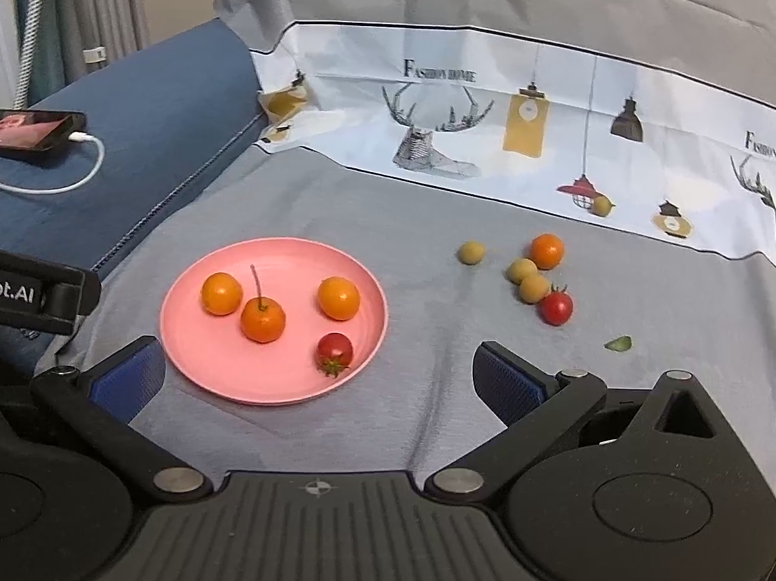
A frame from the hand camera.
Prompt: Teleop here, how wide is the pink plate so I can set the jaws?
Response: ~198mm

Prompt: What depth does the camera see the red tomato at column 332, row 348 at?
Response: ~372mm

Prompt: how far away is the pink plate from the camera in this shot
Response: ~399mm

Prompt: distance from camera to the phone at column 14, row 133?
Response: ~385mm

